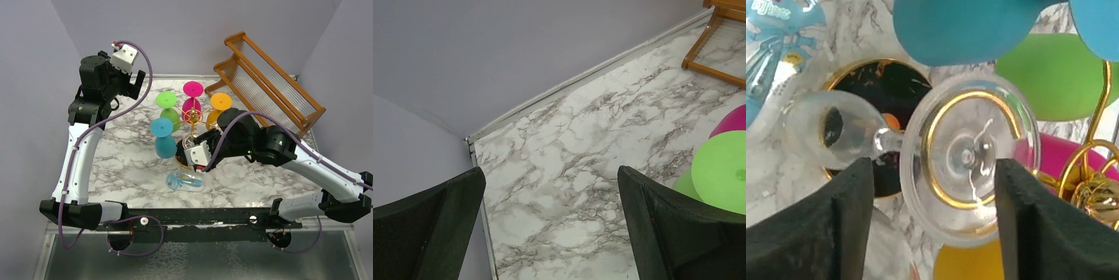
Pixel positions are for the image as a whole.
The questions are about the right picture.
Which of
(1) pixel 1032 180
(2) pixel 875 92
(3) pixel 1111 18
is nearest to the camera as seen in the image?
(1) pixel 1032 180

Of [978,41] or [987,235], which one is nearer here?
[987,235]

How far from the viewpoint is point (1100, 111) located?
22.8 centimetres

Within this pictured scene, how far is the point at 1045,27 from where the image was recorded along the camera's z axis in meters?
0.61

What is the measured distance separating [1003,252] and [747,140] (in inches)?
13.43

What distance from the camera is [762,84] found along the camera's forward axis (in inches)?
15.91

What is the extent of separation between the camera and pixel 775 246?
0.08m

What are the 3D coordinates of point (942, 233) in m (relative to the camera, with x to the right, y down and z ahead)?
(0.004, 0.036, 0.166)

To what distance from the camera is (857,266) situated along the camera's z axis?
4.77 inches

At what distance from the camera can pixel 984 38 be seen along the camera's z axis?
0.27 meters

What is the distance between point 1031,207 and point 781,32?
0.37m

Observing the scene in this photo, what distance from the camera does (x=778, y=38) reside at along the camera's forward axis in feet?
1.33

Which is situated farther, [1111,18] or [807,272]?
[1111,18]

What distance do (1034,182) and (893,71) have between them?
362mm

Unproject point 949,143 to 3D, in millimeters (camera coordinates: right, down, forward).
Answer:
(7, 1, 167)

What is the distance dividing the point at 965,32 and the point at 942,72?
0.25 metres

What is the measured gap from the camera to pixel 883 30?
18.42 inches
